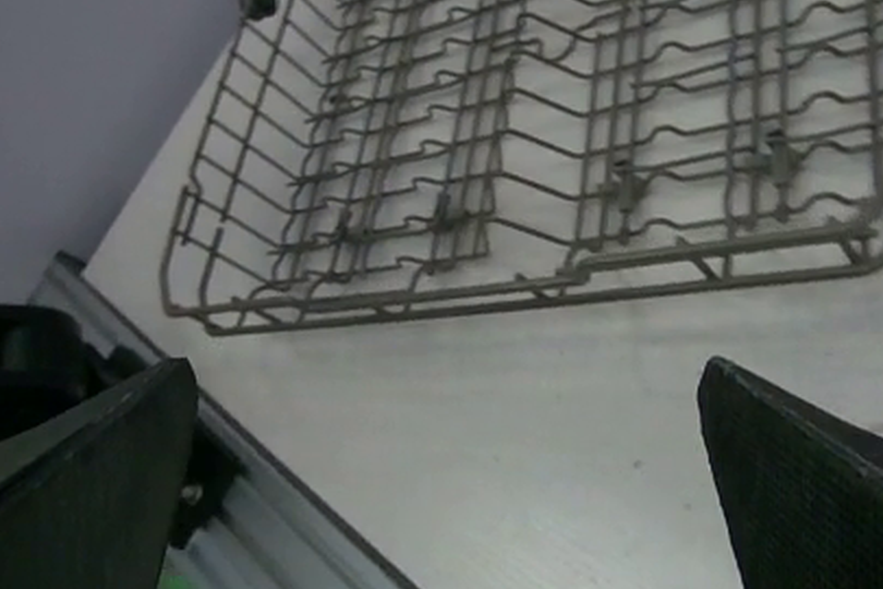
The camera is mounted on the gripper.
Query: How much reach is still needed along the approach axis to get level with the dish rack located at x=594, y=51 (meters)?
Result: 0.352 m along the approach axis.
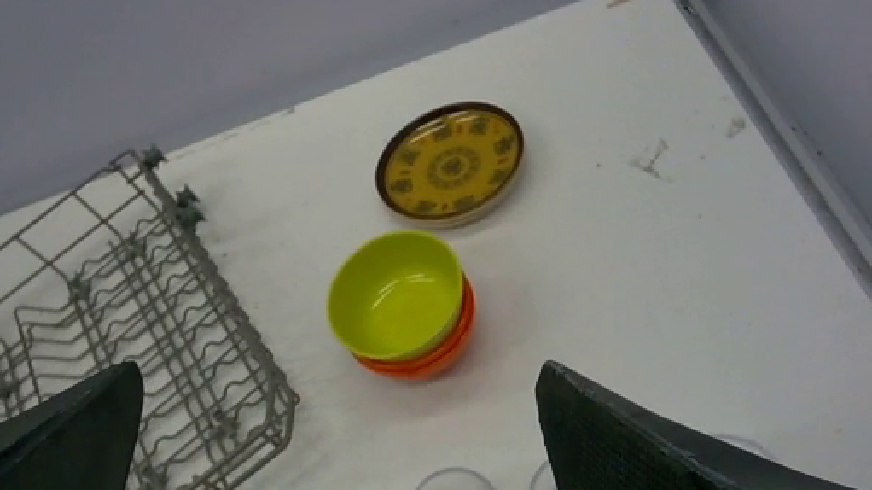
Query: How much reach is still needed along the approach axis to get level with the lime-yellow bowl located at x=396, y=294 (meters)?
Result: 0.260 m along the approach axis.
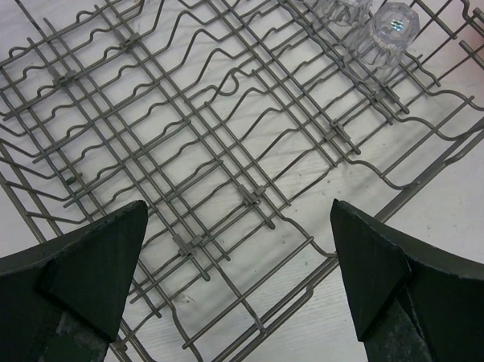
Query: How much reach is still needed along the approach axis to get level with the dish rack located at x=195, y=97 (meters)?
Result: 0.223 m along the approach axis.
